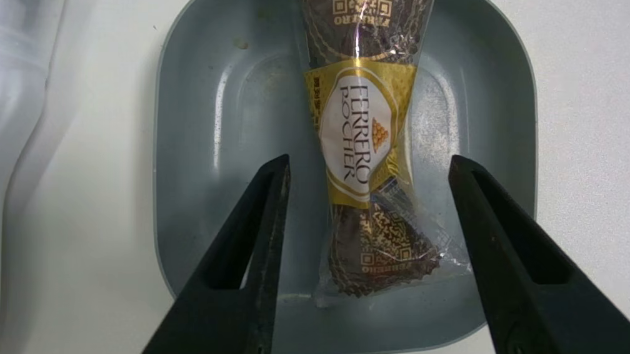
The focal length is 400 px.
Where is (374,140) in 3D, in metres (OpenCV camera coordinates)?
(0.018, -0.011, 0.122)

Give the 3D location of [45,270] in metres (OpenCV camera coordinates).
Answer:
(-0.099, 0.035, 0.152)

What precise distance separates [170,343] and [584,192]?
178 millimetres

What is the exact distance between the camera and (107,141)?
0.509ft

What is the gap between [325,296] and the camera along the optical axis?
0.15 m

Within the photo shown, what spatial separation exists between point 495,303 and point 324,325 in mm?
74

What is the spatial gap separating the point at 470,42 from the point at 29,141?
17.2 cm

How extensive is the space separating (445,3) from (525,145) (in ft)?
0.21

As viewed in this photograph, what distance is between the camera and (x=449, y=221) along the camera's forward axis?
163mm

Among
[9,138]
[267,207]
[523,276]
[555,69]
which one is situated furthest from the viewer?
[555,69]

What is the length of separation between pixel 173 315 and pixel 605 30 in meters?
0.21

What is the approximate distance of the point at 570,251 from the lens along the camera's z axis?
17.1 centimetres

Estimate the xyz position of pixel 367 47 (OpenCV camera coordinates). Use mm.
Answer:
(16, -38, 119)

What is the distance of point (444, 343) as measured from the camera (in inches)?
5.58

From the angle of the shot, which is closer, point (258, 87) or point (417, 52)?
point (417, 52)

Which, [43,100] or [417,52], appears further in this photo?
[43,100]

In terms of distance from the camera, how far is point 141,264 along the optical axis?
15.5 centimetres

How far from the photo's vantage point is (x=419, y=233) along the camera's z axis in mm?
135

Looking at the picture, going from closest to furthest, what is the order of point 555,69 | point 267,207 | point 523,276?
point 523,276 < point 267,207 < point 555,69

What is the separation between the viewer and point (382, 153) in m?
0.12

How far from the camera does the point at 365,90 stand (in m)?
0.12
